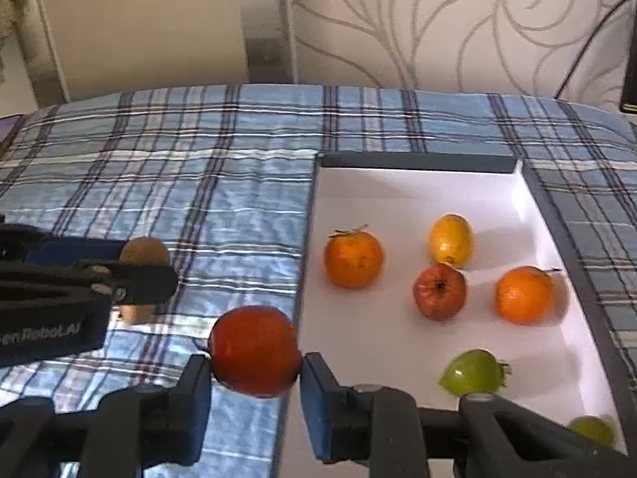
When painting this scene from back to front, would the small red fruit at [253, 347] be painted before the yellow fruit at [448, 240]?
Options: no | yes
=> no
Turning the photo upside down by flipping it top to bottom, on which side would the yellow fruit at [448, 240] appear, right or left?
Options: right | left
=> right
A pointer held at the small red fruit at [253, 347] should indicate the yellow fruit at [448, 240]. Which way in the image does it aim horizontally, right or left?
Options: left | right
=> right
